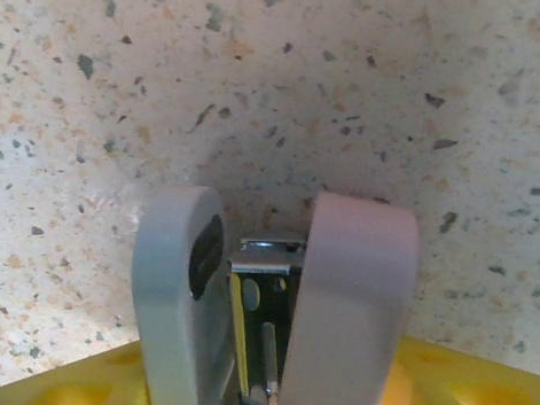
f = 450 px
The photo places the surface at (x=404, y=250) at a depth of 6.5 cm.
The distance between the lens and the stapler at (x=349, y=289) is 6.3 cm.
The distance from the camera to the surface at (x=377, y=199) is 8.1 cm.
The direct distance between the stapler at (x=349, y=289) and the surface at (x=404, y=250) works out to 1.0 cm.
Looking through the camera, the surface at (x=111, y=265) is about 9.9 cm away.
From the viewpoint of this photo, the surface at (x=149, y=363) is 7.0 cm away.
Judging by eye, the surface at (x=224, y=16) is 7.5 cm from the camera.
